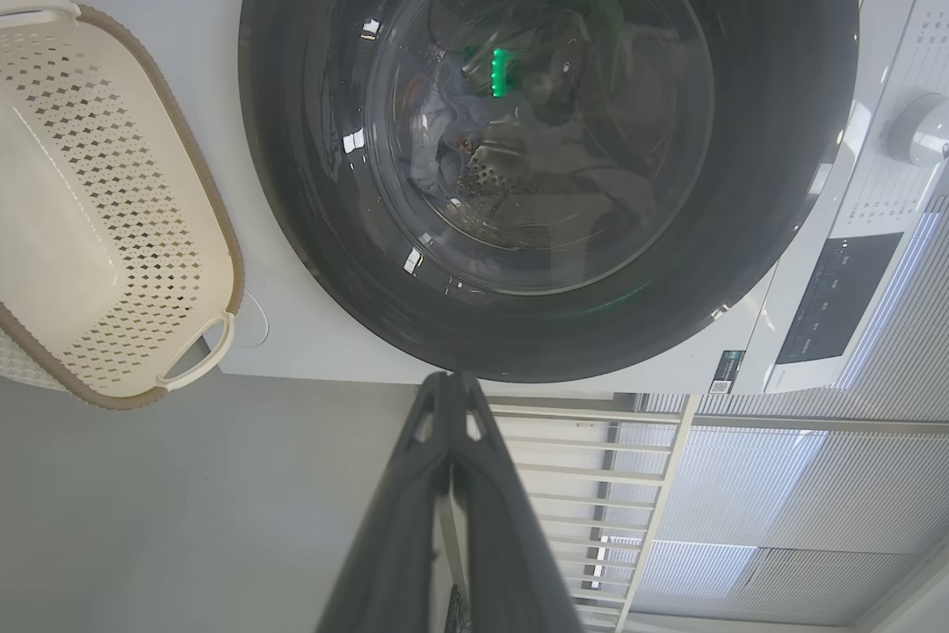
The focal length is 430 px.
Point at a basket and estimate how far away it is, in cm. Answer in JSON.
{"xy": [73, 269], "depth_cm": 42.4}
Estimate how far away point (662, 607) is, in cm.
206.6
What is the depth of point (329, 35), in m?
0.318
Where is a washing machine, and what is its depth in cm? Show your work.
Pixel: (698, 243)
Opposite edges: (225, 196), (927, 196)
Span in the image = 927 - 225 = 702 px
Real span ~ 65.0 cm
Depth = focal length * real span / span in the image = 430 * 65.0 / 702 = 39.8 cm
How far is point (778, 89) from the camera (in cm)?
29.3
